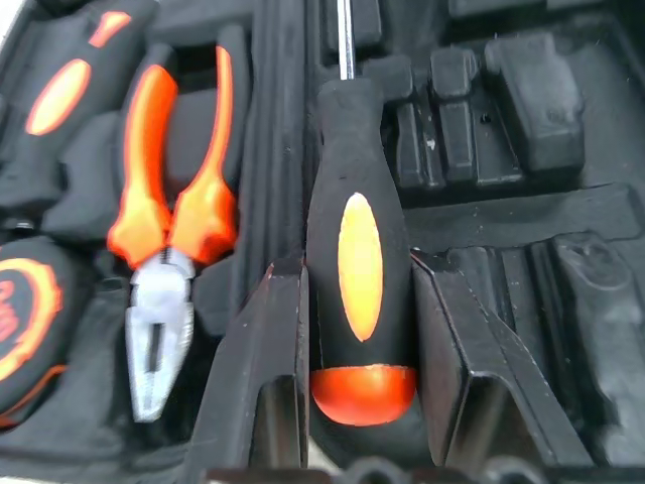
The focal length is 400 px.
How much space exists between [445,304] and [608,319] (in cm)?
5.7

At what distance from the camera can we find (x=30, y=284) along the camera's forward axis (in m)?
0.134

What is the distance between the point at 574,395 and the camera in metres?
0.095

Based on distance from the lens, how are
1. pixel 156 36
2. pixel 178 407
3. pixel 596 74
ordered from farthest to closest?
pixel 156 36
pixel 596 74
pixel 178 407

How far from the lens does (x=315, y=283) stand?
8.1cm

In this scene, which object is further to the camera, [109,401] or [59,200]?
[59,200]

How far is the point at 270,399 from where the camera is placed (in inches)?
2.22

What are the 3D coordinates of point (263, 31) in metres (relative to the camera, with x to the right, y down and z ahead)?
(-0.023, -0.083, 0.155)

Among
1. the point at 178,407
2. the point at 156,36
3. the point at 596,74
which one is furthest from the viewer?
the point at 156,36

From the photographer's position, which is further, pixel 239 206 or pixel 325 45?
pixel 325 45

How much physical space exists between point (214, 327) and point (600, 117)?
145 millimetres

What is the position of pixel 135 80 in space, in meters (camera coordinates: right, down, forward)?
(-0.079, -0.069, 0.167)

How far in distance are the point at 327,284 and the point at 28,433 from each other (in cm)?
10.8

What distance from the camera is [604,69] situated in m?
0.141

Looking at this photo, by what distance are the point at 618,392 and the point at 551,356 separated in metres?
0.015

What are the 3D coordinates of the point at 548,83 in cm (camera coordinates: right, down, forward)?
(7.1, -5.0, 12.4)

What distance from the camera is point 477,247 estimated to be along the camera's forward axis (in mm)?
120

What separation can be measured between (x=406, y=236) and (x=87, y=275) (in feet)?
0.365

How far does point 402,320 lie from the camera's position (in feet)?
0.254

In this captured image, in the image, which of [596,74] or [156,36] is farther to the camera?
[156,36]

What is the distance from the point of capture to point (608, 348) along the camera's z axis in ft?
0.308

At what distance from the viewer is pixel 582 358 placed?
9.6 centimetres

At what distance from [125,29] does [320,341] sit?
0.584 feet
